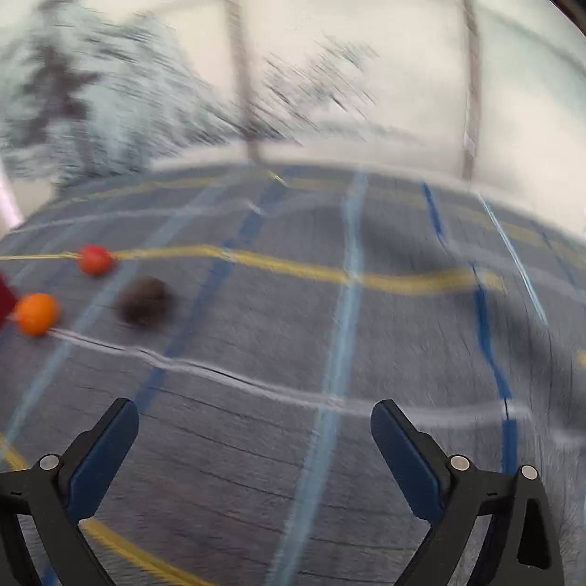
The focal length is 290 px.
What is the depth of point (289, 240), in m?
0.257
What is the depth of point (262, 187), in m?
0.362
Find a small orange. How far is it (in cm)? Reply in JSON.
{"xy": [37, 311], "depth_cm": 19.7}
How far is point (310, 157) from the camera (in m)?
0.565
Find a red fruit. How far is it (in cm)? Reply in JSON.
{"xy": [94, 261], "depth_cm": 25.0}
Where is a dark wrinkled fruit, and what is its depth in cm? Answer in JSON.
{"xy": [144, 305], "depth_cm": 18.4}
